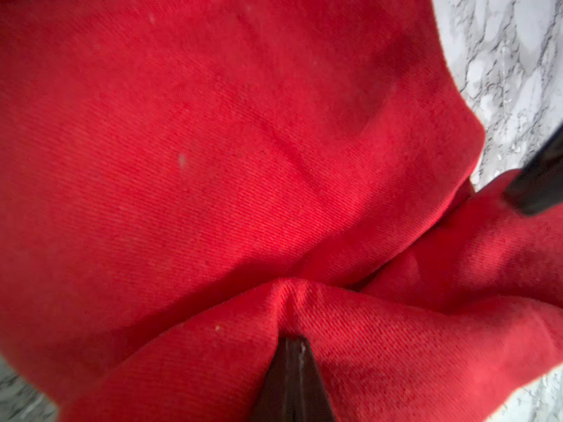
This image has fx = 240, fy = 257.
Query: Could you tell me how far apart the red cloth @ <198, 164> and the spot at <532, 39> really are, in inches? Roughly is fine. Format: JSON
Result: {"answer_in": 11}
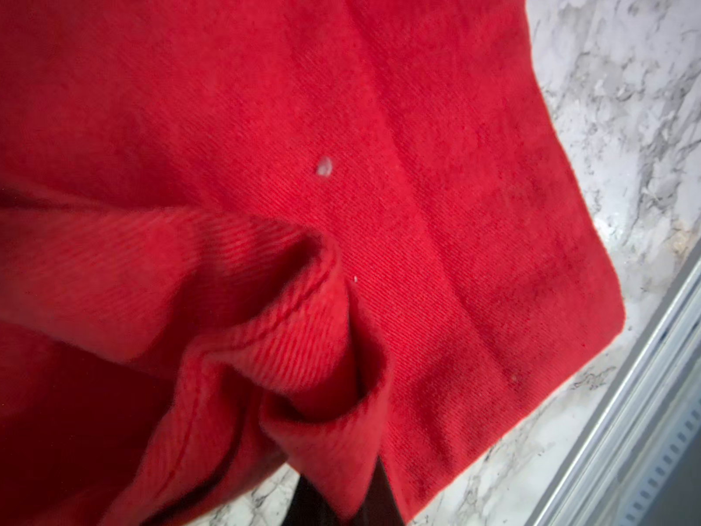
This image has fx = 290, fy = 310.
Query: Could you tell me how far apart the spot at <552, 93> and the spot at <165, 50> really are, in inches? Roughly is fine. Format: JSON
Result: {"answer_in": 6}
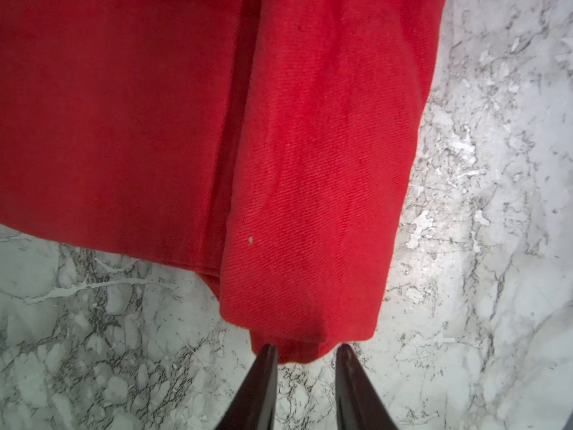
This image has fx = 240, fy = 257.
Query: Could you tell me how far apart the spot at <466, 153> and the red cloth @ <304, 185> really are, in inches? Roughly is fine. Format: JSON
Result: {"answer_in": 5}
